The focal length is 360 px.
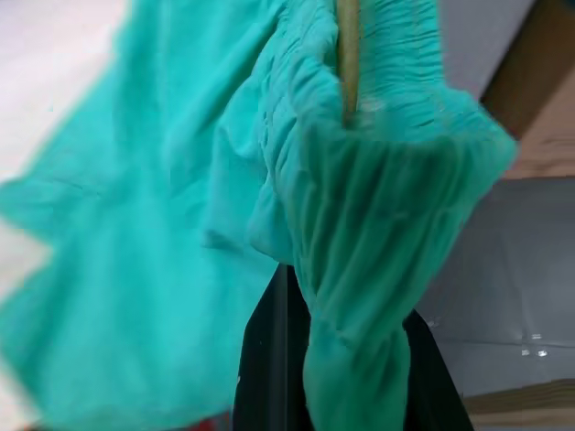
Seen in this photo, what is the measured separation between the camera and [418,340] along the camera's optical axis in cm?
6.6

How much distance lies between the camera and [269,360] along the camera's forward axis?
0.06m

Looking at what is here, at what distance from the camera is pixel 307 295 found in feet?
0.21

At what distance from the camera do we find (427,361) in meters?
0.06

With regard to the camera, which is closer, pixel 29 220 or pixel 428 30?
pixel 428 30

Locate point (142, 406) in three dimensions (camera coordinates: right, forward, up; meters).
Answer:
(-0.066, 0.162, -0.088)

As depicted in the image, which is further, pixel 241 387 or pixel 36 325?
pixel 36 325

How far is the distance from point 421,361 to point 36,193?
0.25m

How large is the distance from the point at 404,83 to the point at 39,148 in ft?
0.89

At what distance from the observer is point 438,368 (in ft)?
0.20

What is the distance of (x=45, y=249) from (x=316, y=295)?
0.21 meters

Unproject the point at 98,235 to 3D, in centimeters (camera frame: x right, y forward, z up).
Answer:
(-11.2, 21.0, -1.2)

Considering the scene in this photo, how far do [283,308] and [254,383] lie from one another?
1.4 centimetres

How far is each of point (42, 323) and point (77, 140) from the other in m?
0.12

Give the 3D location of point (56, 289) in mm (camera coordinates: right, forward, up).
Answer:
(-129, 197, -41)

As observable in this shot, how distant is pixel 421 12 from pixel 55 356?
213mm

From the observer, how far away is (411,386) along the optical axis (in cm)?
6.1

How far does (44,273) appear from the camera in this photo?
0.20 m

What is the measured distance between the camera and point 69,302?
19.2 centimetres

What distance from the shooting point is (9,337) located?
189 millimetres
